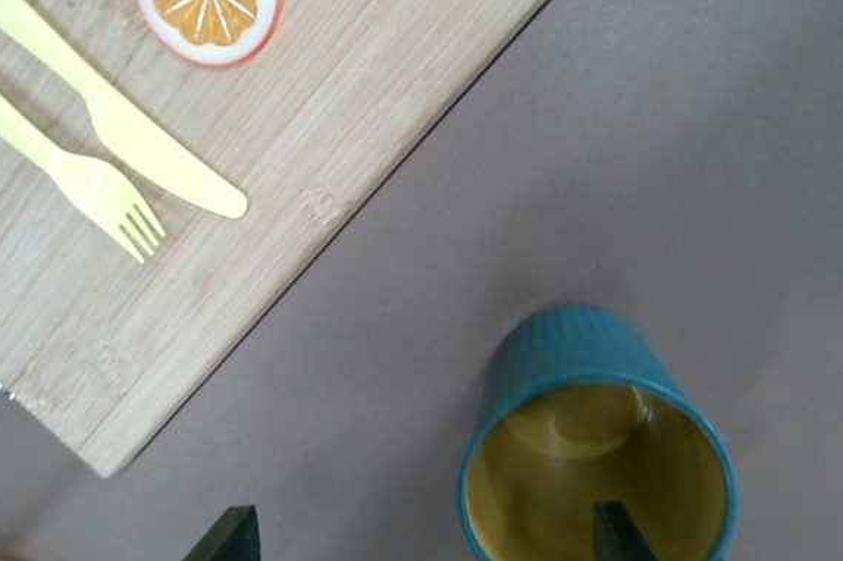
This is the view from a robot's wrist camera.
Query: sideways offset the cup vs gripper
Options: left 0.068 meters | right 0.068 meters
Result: right 0.068 meters
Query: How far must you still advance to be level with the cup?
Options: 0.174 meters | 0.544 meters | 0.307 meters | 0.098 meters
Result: 0.098 meters
